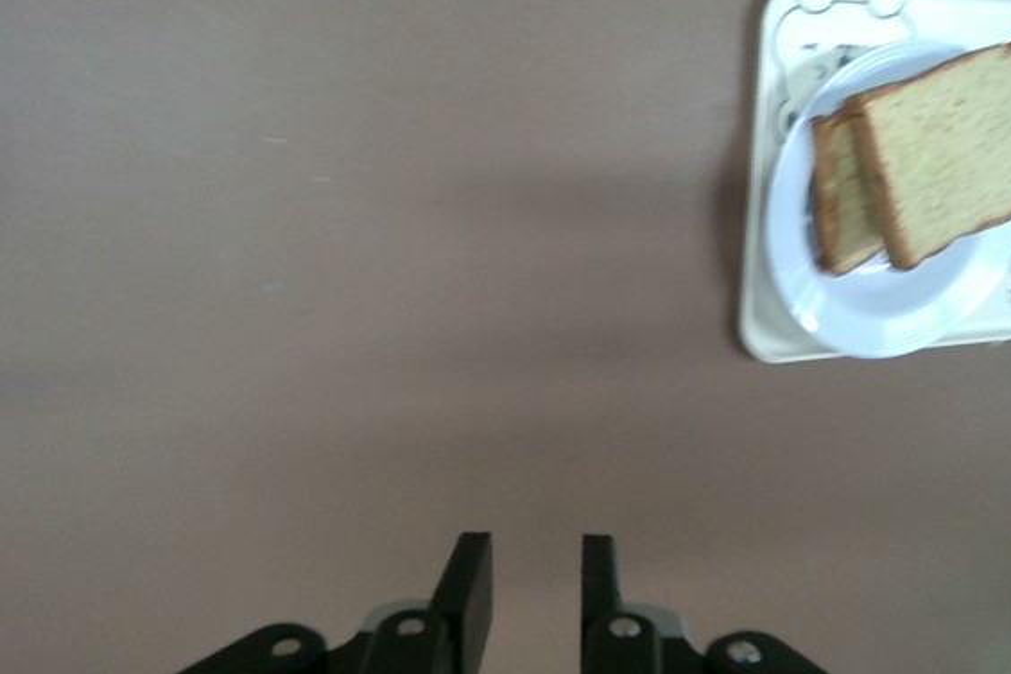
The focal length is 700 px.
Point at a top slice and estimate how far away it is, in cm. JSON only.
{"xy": [961, 142], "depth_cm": 43.4}
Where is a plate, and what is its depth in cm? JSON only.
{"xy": [879, 311], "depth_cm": 53.4}
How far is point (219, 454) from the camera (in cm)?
43.2
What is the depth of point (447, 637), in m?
0.12
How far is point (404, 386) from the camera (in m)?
0.45
